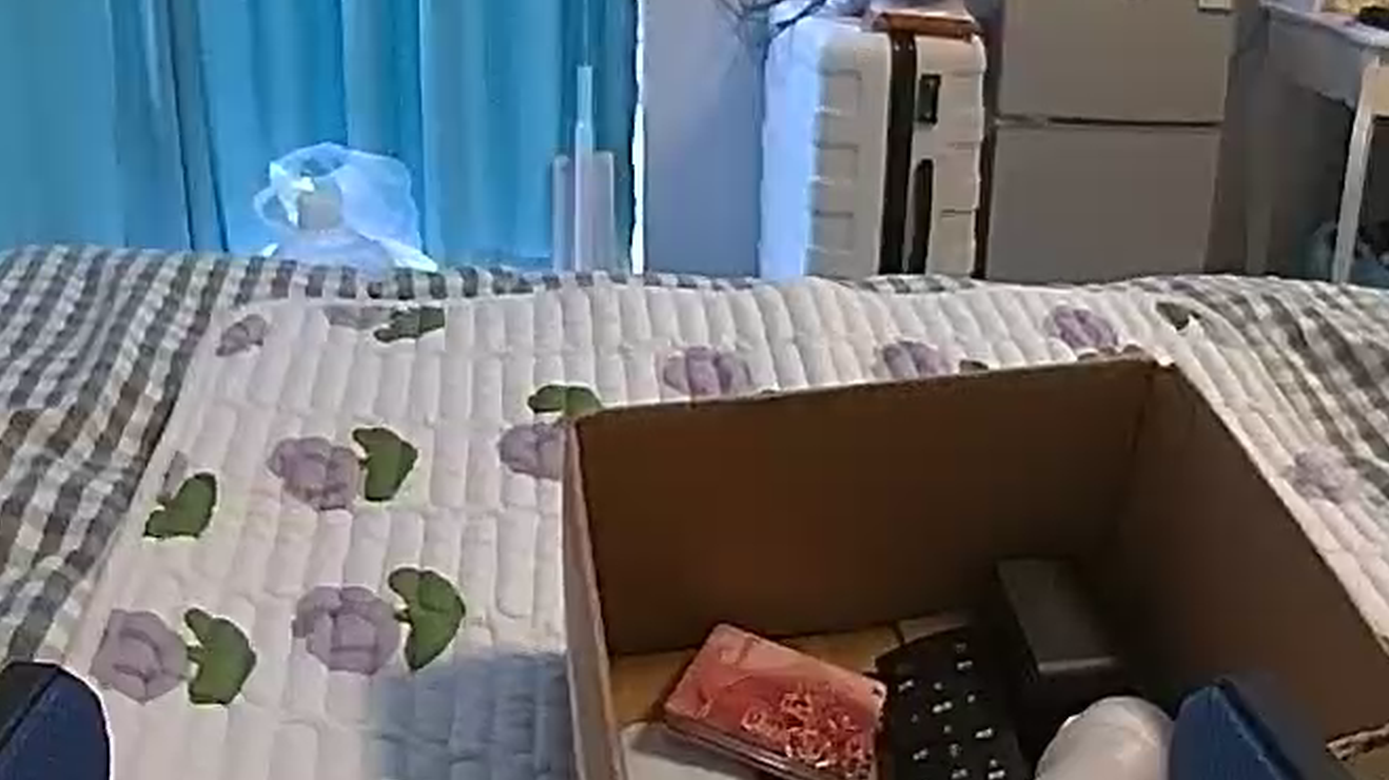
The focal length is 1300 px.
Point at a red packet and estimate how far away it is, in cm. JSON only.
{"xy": [776, 707], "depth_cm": 40.4}
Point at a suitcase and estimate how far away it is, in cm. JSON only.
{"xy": [877, 154], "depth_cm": 180.6}
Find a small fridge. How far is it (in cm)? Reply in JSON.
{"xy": [1109, 91], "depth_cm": 186.0}
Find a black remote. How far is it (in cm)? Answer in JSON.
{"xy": [951, 738], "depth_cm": 40.3}
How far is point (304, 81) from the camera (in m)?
2.092
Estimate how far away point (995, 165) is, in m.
1.887
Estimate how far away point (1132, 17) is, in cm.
182.5
